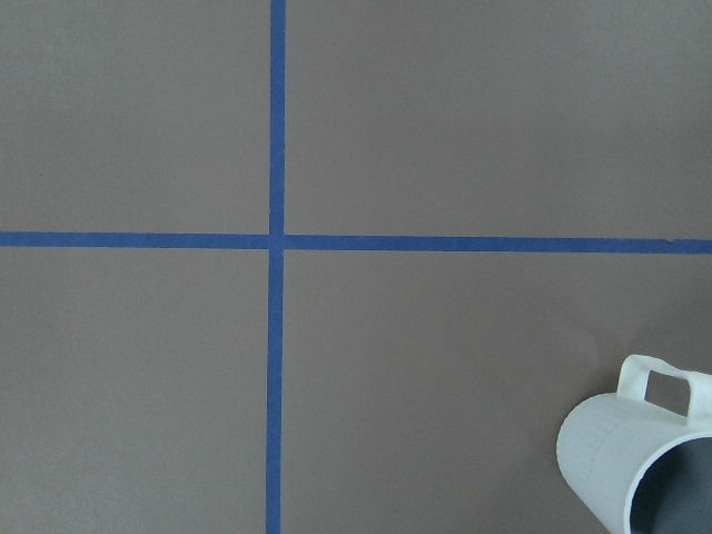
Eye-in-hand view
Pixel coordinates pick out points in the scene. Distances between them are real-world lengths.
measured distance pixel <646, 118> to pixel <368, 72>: 19.0 centimetres
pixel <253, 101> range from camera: 34.6 centimetres
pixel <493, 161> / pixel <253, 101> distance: 16.6 centimetres
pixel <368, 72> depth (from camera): 34.7 centimetres
